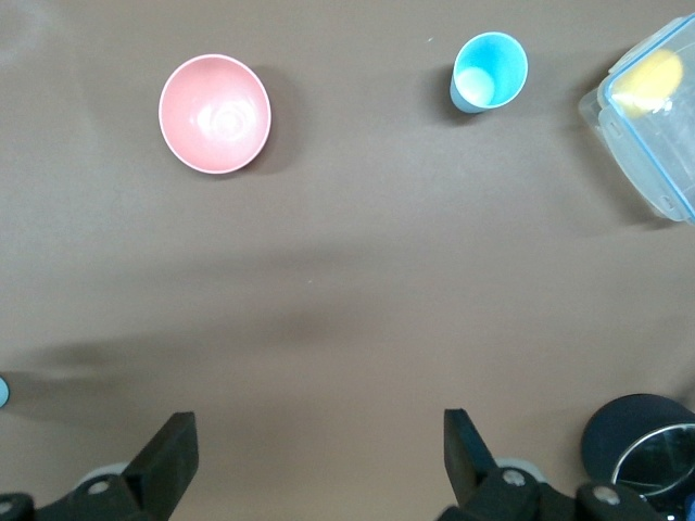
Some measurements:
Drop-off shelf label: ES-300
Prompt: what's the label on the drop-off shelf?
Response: ES-300

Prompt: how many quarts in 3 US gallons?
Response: 12 quarts

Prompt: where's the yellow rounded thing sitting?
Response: It's in the clear plastic container at the right edge.

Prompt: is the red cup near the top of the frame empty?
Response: There's no red cup there; the one near the top is light blue, and it looks empty.

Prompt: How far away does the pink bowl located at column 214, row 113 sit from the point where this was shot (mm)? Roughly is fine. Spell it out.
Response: Five hundred twenty-nine millimetres

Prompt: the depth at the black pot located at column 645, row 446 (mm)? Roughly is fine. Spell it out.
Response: Five hundred seventeen millimetres

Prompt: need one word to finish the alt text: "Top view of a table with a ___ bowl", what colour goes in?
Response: Pink

